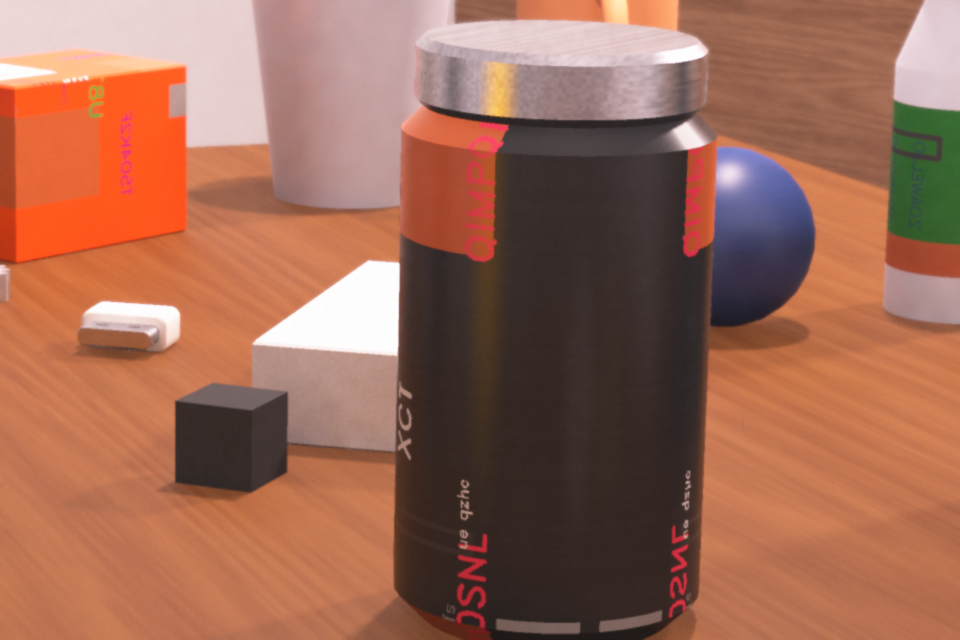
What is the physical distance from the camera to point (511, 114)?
0.617 metres

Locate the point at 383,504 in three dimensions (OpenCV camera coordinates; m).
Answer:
(-0.024, 0.046, 0.750)

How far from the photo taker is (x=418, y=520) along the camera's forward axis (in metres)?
0.647

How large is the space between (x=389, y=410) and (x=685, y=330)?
0.173 m

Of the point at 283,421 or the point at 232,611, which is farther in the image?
the point at 283,421

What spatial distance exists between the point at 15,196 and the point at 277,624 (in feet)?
1.298

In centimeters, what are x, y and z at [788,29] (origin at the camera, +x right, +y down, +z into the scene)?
(51.3, -48.3, 503.0)

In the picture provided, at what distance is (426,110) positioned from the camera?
64.0cm

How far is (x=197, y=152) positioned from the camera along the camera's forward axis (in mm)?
1258

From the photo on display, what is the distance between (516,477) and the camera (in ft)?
2.067

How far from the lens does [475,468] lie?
633 mm

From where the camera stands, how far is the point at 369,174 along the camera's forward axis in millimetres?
1138

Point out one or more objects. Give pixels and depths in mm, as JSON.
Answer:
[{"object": "cube", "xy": [231, 437], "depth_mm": 757}, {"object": "jar", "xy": [553, 330], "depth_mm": 622}]

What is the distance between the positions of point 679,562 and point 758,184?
301 millimetres

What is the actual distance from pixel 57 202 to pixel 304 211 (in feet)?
0.412

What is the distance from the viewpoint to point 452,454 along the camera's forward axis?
0.636 metres

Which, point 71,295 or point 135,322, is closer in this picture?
point 135,322

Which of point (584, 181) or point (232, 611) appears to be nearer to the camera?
point (584, 181)
